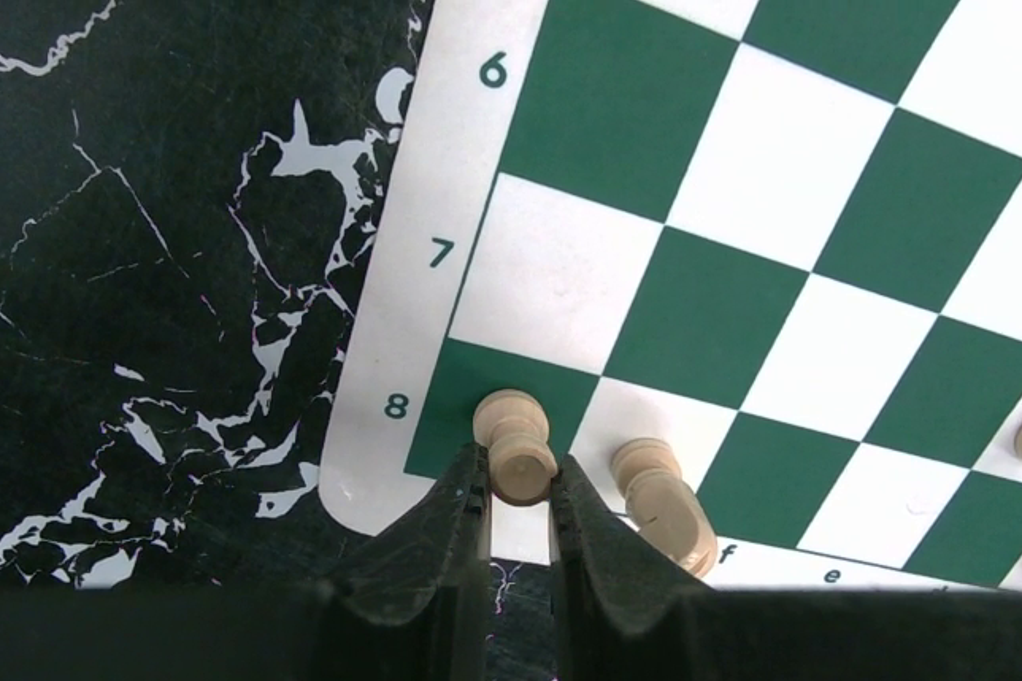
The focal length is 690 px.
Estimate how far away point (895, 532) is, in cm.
19.4
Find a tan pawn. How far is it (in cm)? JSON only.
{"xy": [511, 430], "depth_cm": 14.6}
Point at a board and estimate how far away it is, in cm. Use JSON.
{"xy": [811, 232], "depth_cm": 14.9}
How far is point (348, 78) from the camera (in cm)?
12.6
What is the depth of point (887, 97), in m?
0.14
